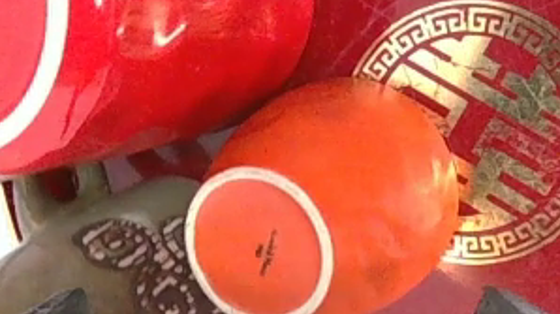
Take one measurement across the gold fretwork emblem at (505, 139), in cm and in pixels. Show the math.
Actual span: about 6.7 cm
Endpoints: (441, 5), (553, 239)
Apparent span = sqrt((553 - 441)^2 + (239 - 5)^2) = 259 px
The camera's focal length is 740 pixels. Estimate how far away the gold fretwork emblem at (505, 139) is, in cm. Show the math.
Distance = focal length * actual span / apparent span = 740 * 6.7 / 259 = 19.1 cm
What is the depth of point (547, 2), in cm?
17.7
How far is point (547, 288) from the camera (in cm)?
19.6
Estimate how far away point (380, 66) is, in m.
0.199
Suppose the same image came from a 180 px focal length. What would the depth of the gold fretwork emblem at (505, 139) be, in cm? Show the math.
Distance = focal length * actual span / apparent span = 180 * 6.7 / 259 = 4.7 cm
